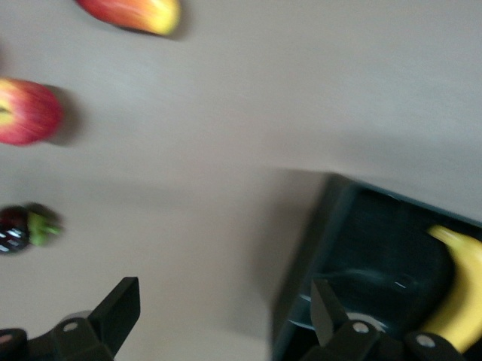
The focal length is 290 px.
Q: Looking down the gripper's axis, how far ahead of the tips is the apple at (25, 110)?
(a) 145 mm
(b) 48 mm
(c) 84 mm
(d) 250 mm
A: a
Q: which direction should the robot hand go, and how much, to face the banana at (460, 293) straight on
(a) left by 288 mm, down by 97 mm
(b) right by 288 mm, down by 97 mm
(c) right by 288 mm, up by 97 mm
(d) left by 288 mm, up by 97 mm
A: b
Q: How far is the box at (339, 248) beyond where the jaws currently end, along the gripper axis?
(a) 117 mm
(b) 217 mm
A: b
Q: what's the in-plane offset to the apple at (25, 110) from the tool tip's line
(a) right by 214 mm, down by 126 mm
(b) left by 214 mm, up by 126 mm
(c) left by 214 mm, down by 126 mm
(d) right by 214 mm, up by 126 mm
A: b
Q: How much further along its pointing direction must the tool tip go to reach the level of the banana at (460, 293)?
(a) 68 mm
(b) 116 mm
(c) 199 mm
A: c
Q: Does the end effector need a leftward or rightward shift to align with the box at (339, 248)?
(a) left
(b) right
A: b
